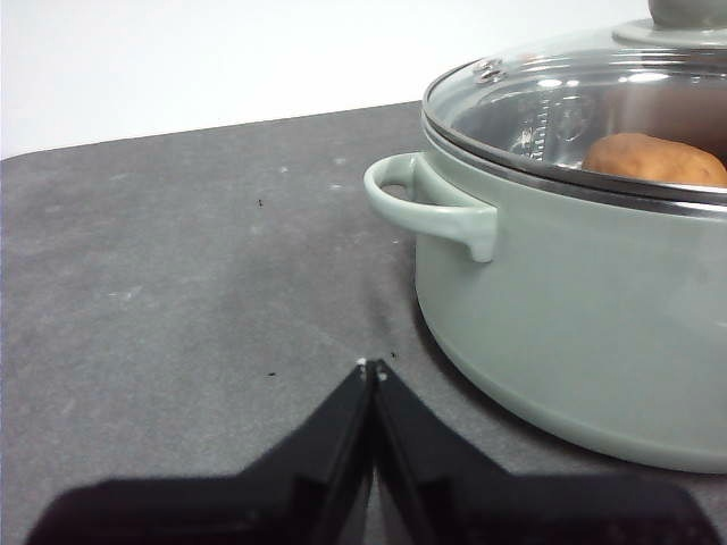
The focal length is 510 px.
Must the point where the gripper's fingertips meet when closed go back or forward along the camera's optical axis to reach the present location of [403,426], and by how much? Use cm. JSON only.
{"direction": "back", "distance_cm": 3.8}

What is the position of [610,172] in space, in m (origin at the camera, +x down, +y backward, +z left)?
(-0.053, -0.269, -0.124)

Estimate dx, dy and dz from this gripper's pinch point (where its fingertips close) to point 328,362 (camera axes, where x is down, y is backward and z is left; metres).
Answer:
(0.026, -0.173, 0.025)

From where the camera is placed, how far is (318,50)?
0.705 metres

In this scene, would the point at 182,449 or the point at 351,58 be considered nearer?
the point at 182,449

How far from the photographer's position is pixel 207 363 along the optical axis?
1.023 ft

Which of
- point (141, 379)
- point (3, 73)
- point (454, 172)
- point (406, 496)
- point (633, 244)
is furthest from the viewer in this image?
point (3, 73)

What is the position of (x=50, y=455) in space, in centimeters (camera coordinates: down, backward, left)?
(9.3, -26.3, 16.3)

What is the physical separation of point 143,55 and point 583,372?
26.48 inches

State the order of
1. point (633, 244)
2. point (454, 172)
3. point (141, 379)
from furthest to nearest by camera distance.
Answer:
point (141, 379) → point (454, 172) → point (633, 244)

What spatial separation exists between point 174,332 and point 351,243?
154mm

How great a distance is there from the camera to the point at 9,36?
620 mm

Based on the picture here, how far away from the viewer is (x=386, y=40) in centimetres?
71.9

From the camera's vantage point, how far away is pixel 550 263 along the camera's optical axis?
0.613 ft

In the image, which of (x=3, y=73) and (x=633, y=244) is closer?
(x=633, y=244)

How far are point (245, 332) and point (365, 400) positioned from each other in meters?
0.242

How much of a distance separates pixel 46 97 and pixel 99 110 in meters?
0.063

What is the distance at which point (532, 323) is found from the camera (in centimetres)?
20.3

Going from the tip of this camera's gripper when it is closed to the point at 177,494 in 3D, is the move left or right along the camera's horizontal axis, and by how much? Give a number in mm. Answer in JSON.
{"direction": "left", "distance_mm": 21}

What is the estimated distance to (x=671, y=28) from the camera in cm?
22.2

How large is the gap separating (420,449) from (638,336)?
0.124 metres

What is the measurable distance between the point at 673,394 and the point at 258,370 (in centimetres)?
21.2

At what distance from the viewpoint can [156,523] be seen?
0.052m

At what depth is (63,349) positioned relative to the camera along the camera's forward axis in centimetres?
33.3

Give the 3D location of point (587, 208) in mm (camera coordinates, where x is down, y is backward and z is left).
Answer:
(-21, -171, -71)

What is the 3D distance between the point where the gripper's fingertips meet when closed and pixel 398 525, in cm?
4.5

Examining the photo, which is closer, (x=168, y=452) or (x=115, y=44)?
(x=168, y=452)
